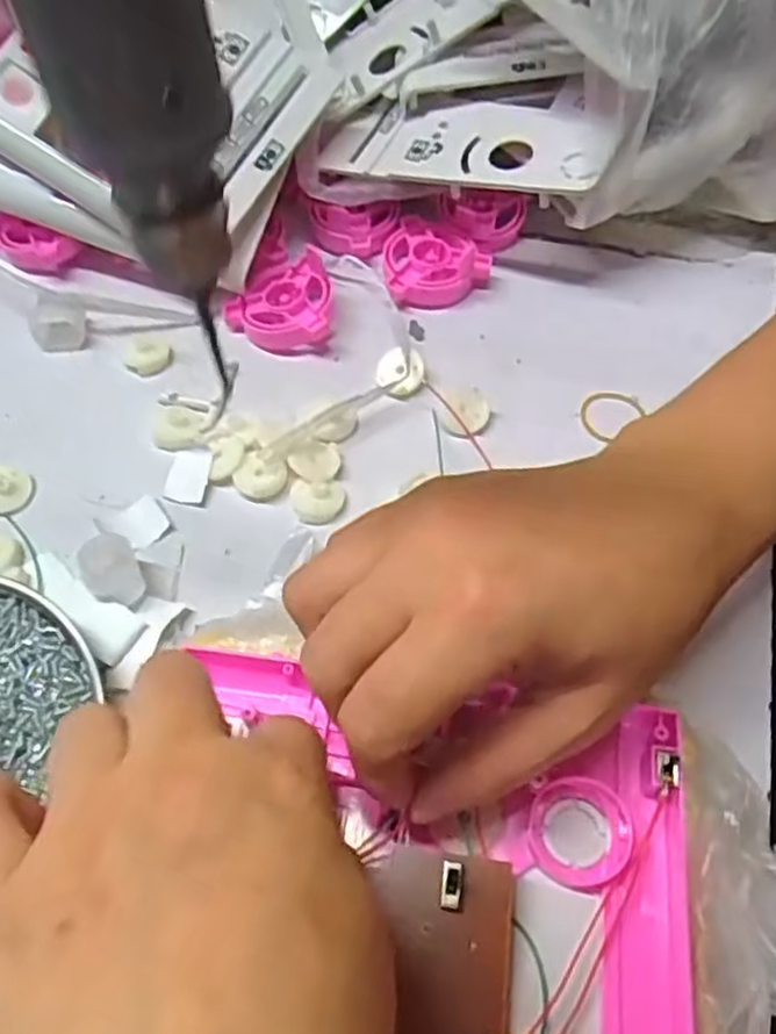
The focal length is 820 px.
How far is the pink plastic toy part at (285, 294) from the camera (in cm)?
39.9
